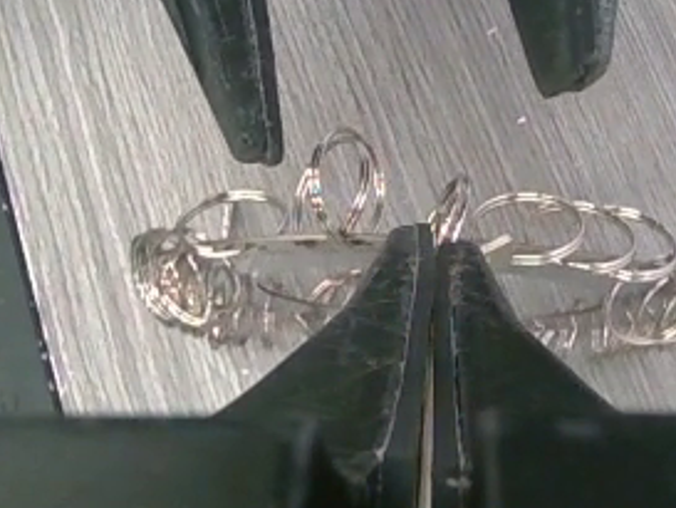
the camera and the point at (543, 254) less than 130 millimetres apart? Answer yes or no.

No.

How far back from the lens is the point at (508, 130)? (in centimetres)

~32.8 centimetres.

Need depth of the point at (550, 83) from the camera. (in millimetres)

~146 millimetres.

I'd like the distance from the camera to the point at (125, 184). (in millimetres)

~334 millimetres.

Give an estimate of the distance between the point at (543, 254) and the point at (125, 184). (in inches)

~5.6 inches.

